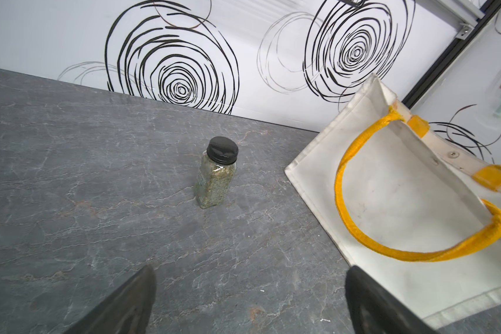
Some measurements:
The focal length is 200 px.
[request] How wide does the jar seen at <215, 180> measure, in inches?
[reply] 2 inches
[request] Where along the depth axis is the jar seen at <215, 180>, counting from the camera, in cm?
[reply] 27 centimeters
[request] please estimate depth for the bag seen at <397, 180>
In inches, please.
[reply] 12 inches
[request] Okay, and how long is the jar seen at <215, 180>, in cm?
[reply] 11 centimeters
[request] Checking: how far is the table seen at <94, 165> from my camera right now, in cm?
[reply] 30 centimeters
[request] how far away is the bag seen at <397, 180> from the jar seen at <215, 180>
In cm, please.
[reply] 28 centimeters
